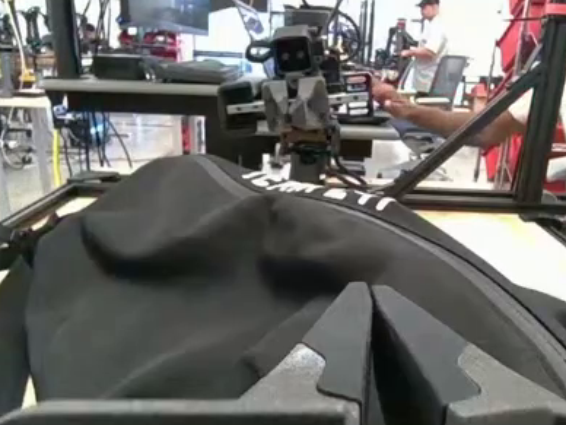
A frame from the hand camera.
### How much extra distance from the camera does the spot at (6, 21) have compared with the spot at (509, 305)?
About 3637 millimetres.

### What's the depth to the spot at (555, 114)?
I'd estimate 714 millimetres.

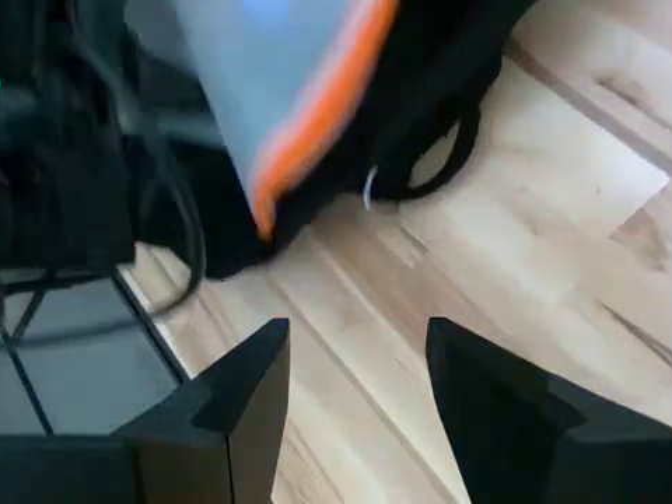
### What's the depth to the spot at (501, 238)?
I'd estimate 285 millimetres.

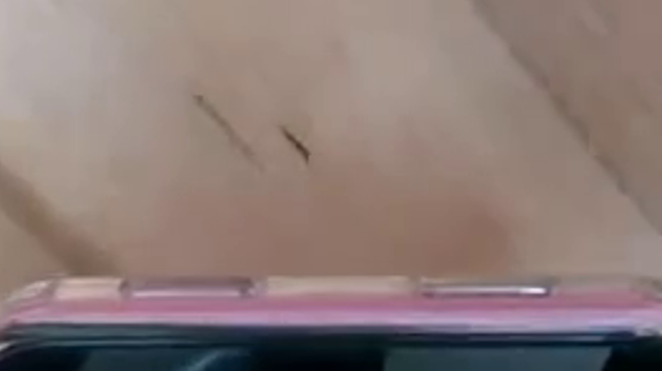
### What's the depth to the spot at (277, 231)?
I'd estimate 117 millimetres.

